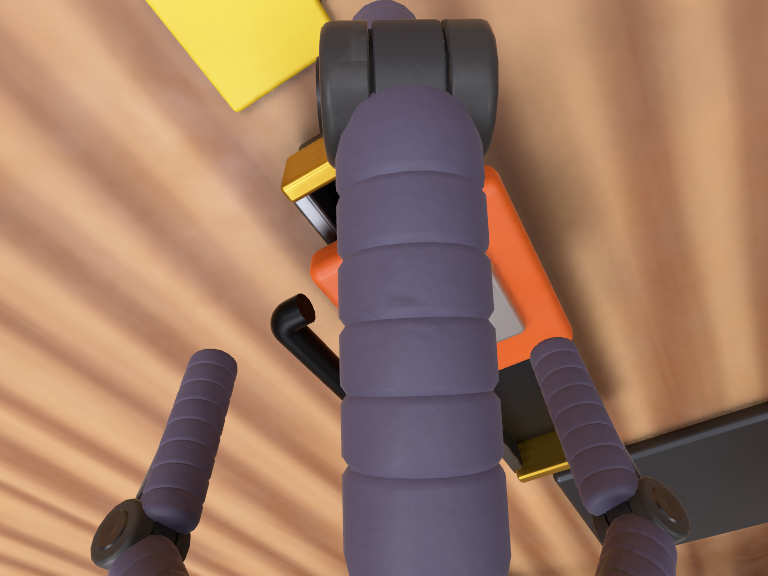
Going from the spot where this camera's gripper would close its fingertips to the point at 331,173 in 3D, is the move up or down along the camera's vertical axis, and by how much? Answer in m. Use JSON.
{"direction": "up", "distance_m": 0.036}

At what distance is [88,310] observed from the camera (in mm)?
250

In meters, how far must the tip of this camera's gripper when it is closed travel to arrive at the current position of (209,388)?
0.06

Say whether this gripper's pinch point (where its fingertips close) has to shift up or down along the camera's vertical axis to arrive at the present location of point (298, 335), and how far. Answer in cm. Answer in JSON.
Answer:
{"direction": "down", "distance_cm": 2.0}

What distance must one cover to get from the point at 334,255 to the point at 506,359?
88 mm

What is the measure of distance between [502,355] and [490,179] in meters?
0.08

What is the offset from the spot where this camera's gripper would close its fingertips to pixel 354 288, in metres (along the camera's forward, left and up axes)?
(-0.090, 0.003, -0.002)

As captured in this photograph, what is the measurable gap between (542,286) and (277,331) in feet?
0.33

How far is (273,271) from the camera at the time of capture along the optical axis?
240mm

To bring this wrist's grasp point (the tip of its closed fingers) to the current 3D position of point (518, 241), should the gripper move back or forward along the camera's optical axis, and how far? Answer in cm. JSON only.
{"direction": "forward", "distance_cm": 4.2}

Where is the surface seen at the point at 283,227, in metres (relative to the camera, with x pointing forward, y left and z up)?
(0.224, 0.045, 0.027)

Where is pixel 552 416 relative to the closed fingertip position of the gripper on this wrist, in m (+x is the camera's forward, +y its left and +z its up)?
(0.002, -0.045, -0.037)

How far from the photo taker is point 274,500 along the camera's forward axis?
1.258 feet

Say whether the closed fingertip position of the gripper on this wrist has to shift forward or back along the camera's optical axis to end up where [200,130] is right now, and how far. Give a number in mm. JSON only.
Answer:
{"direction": "forward", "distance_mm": 63}

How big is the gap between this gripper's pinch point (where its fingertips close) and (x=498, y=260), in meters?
0.06

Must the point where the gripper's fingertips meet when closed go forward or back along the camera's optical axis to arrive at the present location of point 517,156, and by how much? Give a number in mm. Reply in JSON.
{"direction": "forward", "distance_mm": 76}

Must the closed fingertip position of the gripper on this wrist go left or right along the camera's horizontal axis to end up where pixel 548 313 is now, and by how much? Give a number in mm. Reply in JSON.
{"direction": "right", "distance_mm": 64}

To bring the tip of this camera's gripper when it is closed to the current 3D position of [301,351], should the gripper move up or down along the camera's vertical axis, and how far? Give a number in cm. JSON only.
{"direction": "down", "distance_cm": 2.7}

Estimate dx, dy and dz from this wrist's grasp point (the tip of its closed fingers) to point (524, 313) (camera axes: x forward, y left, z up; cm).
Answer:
(6.4, -5.4, -1.2)

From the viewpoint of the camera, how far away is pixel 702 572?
527 millimetres
